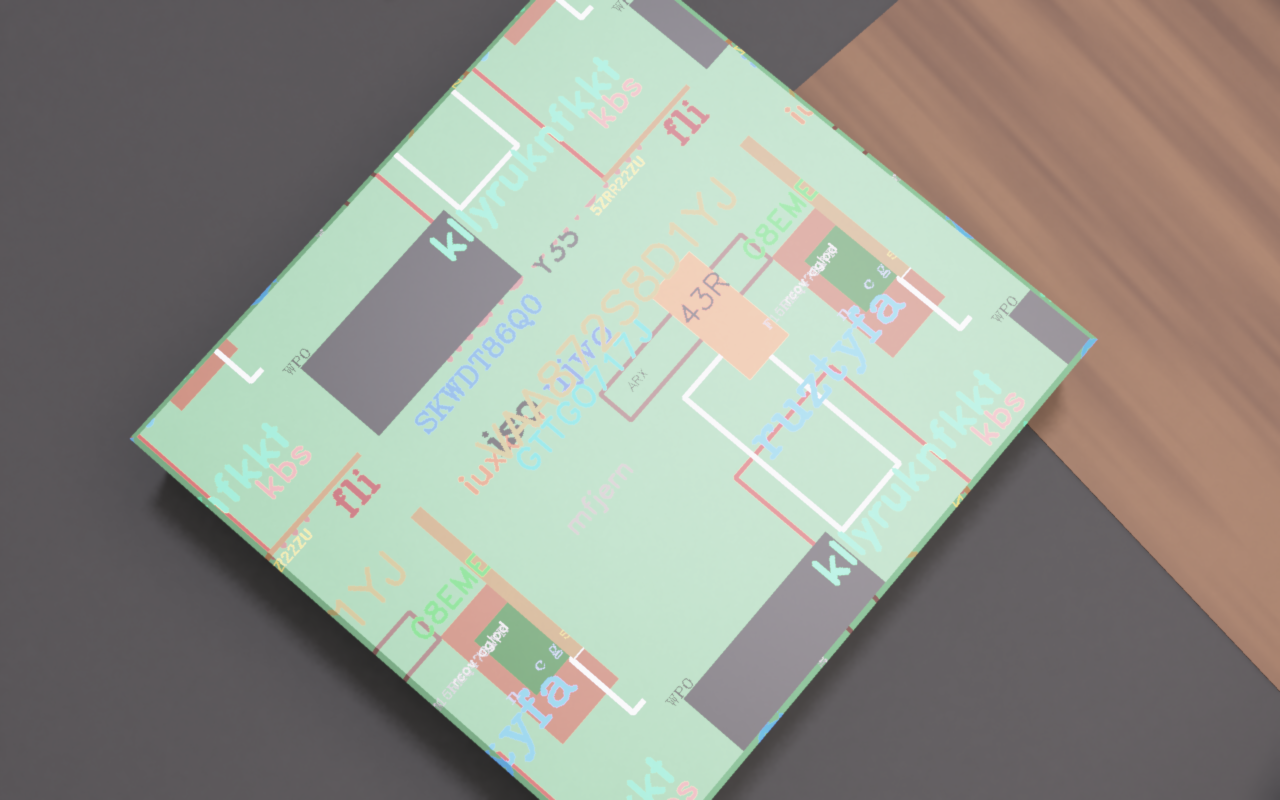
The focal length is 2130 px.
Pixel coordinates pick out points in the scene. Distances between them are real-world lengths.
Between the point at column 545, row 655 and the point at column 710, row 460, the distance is 3 centimeters.
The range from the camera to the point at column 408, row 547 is 27 centimeters.
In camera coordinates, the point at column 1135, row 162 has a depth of 31 centimeters.
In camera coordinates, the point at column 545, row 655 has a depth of 27 centimeters.
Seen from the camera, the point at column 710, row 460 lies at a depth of 27 centimeters.
